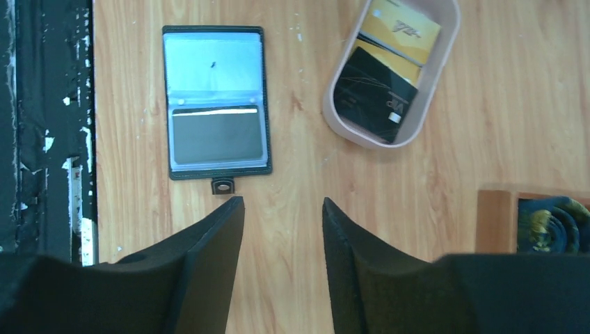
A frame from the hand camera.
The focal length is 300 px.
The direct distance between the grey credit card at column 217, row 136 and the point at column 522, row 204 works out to 328 mm.
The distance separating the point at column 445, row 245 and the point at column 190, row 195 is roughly 292 mm.
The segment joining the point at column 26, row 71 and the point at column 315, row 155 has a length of 295 mm.
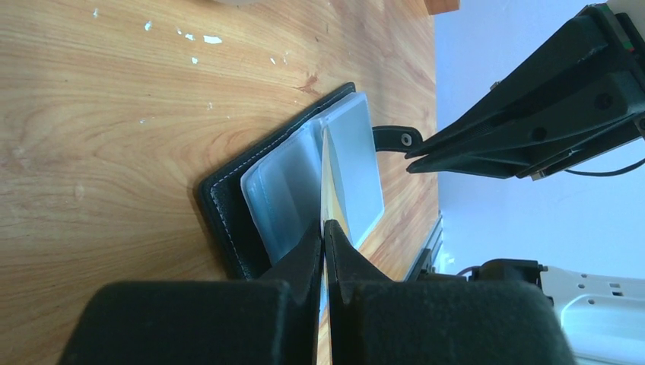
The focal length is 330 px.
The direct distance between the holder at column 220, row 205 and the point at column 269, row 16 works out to 94 mm.
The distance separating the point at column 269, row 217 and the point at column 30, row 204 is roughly 74 mm.
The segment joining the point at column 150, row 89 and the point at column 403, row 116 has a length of 333 mm.
